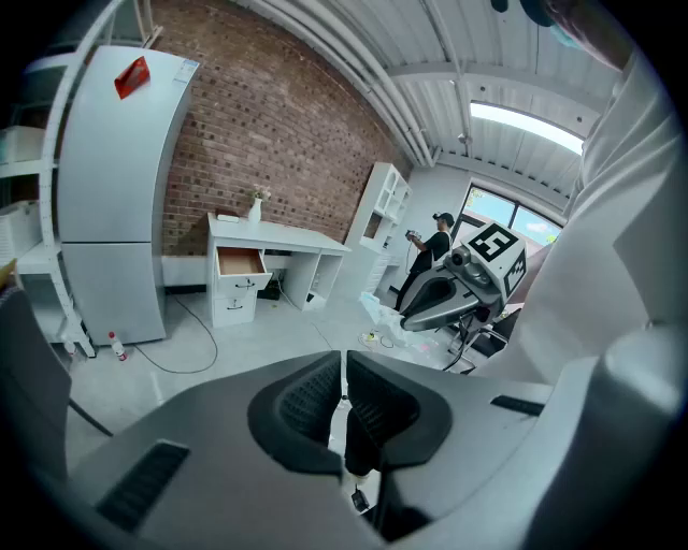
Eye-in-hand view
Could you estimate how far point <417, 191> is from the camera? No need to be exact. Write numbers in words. Three hundred thirty-one centimetres.
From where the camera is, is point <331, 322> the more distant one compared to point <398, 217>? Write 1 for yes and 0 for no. 0
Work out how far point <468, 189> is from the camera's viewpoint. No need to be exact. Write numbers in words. Two hundred seventy-eight centimetres.
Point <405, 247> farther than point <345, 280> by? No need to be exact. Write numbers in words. Eighty-three centimetres.
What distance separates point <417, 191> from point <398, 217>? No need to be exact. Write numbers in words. Eighty-seven centimetres.
